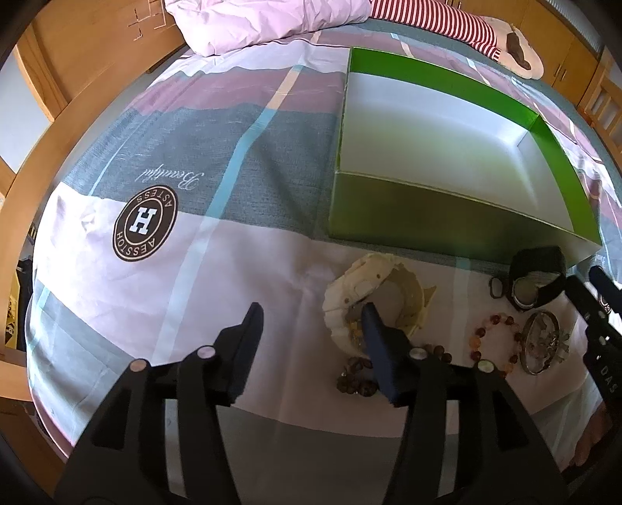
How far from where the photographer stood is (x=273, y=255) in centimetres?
16.9

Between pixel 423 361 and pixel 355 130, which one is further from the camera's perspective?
pixel 355 130

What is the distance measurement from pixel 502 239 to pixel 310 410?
17.4 cm

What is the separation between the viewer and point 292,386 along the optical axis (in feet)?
0.437

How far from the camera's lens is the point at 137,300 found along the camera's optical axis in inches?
6.06

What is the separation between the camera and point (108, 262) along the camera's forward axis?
16.6 centimetres

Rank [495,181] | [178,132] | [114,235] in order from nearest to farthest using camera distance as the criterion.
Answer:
[114,235] → [495,181] → [178,132]

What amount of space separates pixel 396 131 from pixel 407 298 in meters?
0.181

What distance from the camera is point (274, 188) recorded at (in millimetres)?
194

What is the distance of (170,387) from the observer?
0.198 ft

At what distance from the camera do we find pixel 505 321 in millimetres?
143

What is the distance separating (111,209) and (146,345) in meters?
0.157

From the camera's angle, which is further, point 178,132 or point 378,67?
point 178,132

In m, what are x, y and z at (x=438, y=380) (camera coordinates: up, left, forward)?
(-0.043, -0.041, 0.060)

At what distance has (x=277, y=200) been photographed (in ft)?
0.618

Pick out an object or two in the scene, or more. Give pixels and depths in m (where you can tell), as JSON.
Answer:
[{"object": "amber bead bracelet", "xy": [494, 342]}, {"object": "open green box", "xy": [439, 210], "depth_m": 0.119}, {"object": "dark bead bracelet", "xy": [356, 383]}, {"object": "cream watch", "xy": [373, 288]}, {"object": "patterned sheet", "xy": [148, 218], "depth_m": 0.185}, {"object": "black watch", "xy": [539, 278]}]

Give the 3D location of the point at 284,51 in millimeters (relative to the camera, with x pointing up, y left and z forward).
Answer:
(358, 48, 329)

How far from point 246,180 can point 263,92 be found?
15.7 cm
